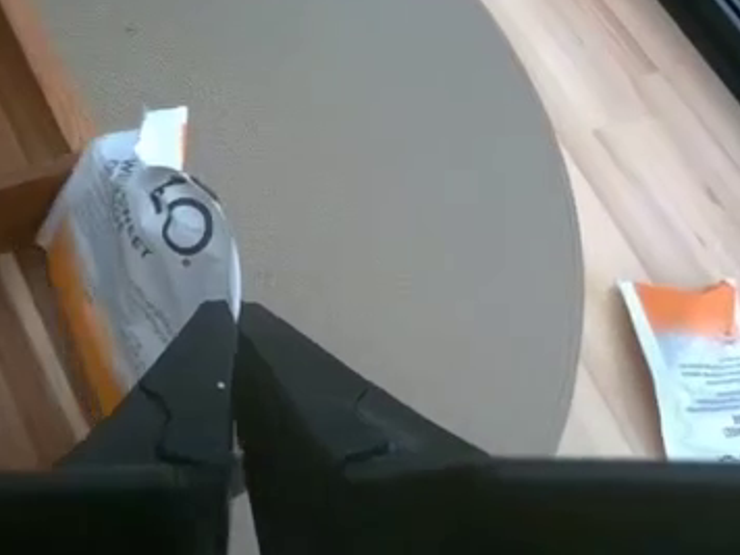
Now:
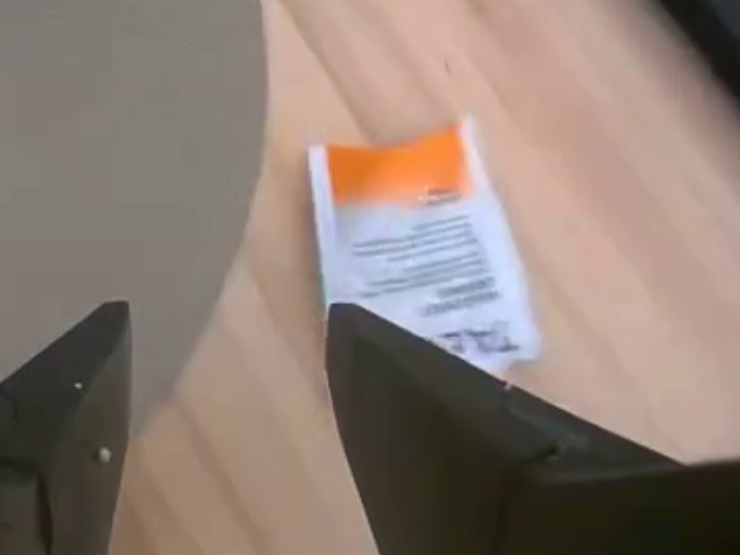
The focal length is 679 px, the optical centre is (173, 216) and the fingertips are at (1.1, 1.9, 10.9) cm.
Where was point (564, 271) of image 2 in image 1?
out of view
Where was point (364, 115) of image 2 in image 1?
[650, 266]
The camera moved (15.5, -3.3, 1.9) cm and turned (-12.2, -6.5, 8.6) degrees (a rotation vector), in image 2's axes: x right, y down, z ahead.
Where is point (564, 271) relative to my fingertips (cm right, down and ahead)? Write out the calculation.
Same point in image 1: out of view, so can't triangulate
Depth by eye ~ 21.2 cm
Right of the camera = (x - centre x) * depth / focal length = (564 - 173) * 21.2 / 679 = 12.2 cm
Down from the camera = (y - centre y) * depth / focal length = (271 - 216) * 21.2 / 679 = 1.7 cm
From the fingertips = (right, down, depth) - fingertips = (12.2, 1.7, 21.2) - (1.1, 1.9, 10.9) = (11.1, -0.2, 10.3) cm
Would the fingertips close on that exact spot? no
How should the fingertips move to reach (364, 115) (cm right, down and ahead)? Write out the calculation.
Same point in image 1: (650, 266)
Lens distortion: small
Without the rotation = (650, 266) rotated by (12.2, 6.5, -8.6) degrees = (778, 32)
Disparity in x = 778 - 364 = 414 px
Pixels from centre = 778 - 173 = 605 px
Depth = (focal length * move right - pixels from centre * move ahead) / disparity = (679 * 15.5 - 605 * 1.9) / 414 = (10524.5 - 1149.5) / 414 = 9375 / 414 = 22.6 cm
Right of the camera = (x - centre x) * depth / focal length = (364 - 173) * 22.6 / 679 = 6.4 cm
Down from the camera = (y - centre y) * depth / focal length = (115 - 216) * 22.6 / 679 = -3.4 cm
From the fingertips = (right, down, depth) - fingertips = (6.4, -3.4, 22.6) - (1.1, 1.9, 10.9) = (5.3, -5.3, 11.7) cm
Would the fingertips close on that exact spot? no
